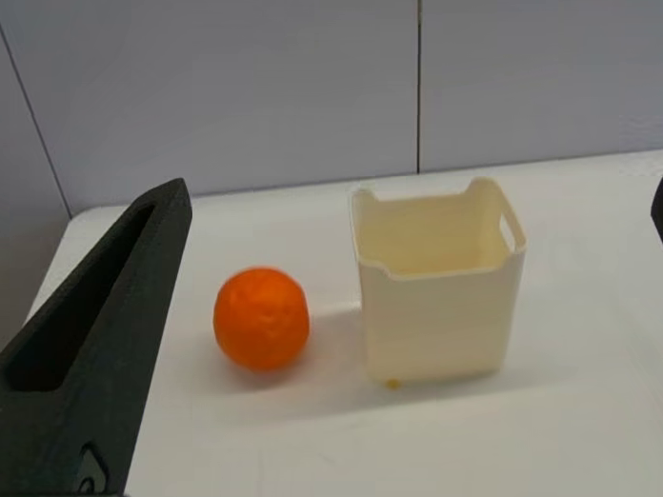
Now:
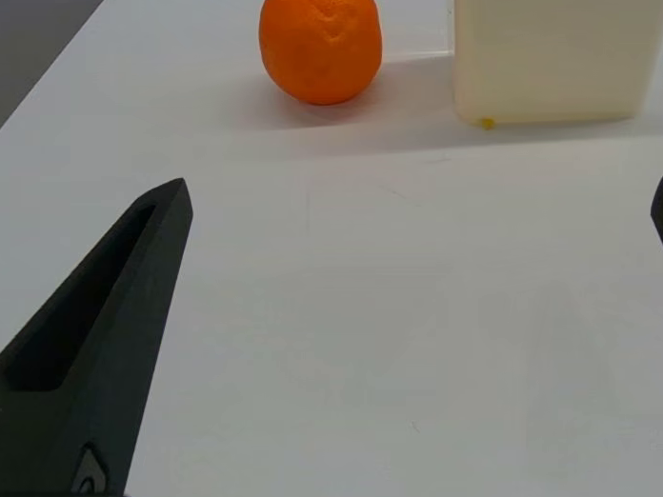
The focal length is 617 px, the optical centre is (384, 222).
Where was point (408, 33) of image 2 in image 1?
[327, 282]
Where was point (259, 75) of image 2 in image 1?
[210, 342]
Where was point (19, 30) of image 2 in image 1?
out of view
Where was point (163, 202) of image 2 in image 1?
on the gripper
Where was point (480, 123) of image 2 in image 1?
[387, 384]
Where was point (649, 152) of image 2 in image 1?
[509, 408]
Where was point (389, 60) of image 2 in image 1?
[313, 314]
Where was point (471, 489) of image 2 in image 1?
out of view
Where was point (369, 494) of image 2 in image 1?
out of view
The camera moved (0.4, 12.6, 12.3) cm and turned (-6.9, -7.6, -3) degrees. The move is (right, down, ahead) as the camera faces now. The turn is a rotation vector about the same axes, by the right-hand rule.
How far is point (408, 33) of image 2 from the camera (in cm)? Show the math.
Same point in image 1: (327, 282)
Lens distortion: small
Without the rotation = (327, 282) rotated by (6.9, 7.6, 3) degrees = (408, 206)
Parallax in y = 206 − 33 = 173 px
Pixels from centre = 206 − 222 = -16 px
Depth = (focal length × move down − pixels from centre × move ahead) / parallax = (617 × 12.6 − (-16) × 12.3) / 173 = (7774.2 − (-196.8)) / 173 = 7971 / 173 = 46.1 cm
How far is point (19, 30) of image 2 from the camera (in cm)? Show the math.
Same point in image 1: out of view, so can't triangulate
Estimated depth ≈ 62.5 cm
